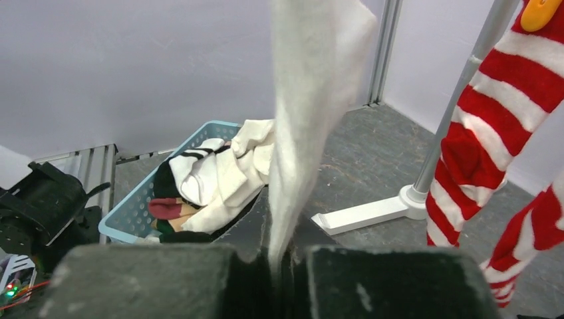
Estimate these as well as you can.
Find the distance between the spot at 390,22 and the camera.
Approximately 0.742 meters.
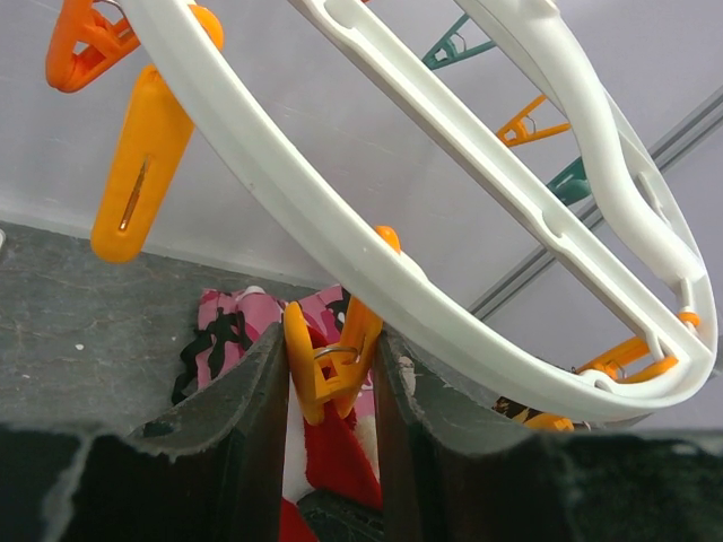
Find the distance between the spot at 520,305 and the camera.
Approximately 0.881 meters.
